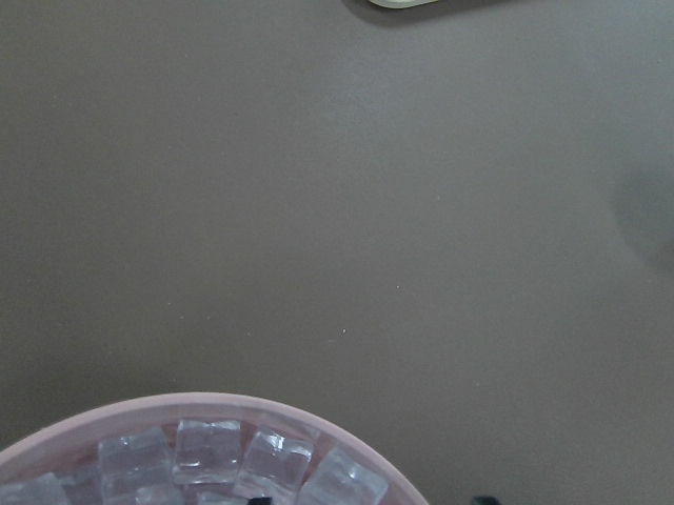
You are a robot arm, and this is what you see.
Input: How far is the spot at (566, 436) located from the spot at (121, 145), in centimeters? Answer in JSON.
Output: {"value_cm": 30.2}
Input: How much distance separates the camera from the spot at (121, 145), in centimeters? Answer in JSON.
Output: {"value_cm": 28.0}
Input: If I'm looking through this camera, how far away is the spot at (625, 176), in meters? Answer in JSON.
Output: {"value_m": 0.340}
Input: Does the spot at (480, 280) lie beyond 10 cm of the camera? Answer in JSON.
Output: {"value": true}
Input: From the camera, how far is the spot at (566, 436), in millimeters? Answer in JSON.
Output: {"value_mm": 277}
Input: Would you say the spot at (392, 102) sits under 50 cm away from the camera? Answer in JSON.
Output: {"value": true}
